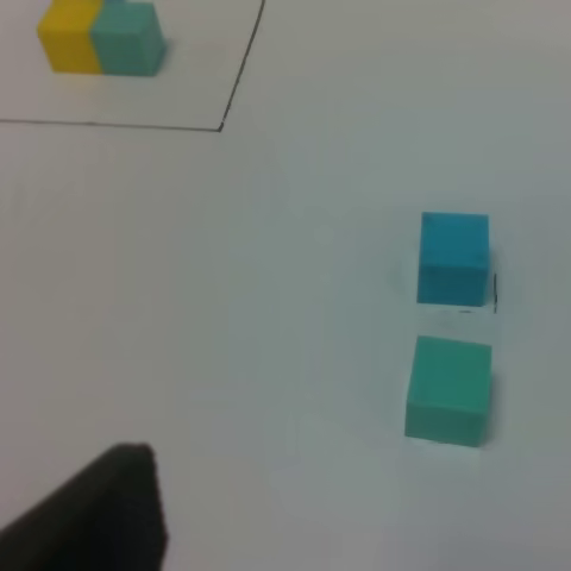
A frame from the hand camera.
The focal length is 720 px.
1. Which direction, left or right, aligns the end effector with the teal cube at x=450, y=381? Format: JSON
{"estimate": "right"}
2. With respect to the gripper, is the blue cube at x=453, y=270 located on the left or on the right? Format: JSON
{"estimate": "right"}
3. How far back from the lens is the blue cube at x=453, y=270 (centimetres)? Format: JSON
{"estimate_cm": 41.7}
